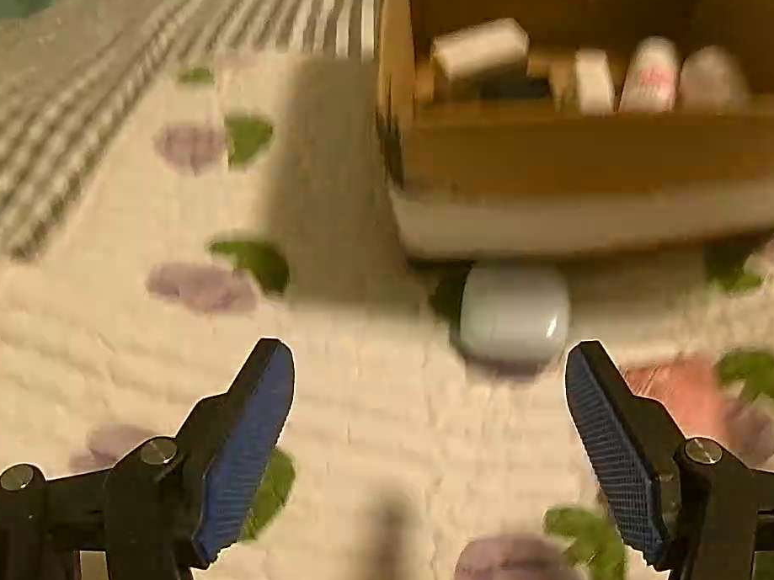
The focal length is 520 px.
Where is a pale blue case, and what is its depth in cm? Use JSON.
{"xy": [515, 315], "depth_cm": 22.0}
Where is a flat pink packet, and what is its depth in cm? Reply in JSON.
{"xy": [679, 386], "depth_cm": 21.0}
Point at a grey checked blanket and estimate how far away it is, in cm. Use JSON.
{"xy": [26, 113], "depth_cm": 24.8}
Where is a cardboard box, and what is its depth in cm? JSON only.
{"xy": [624, 146], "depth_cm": 17.4}
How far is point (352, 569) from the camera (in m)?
0.140
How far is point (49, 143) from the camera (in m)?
0.240
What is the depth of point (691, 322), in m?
0.231
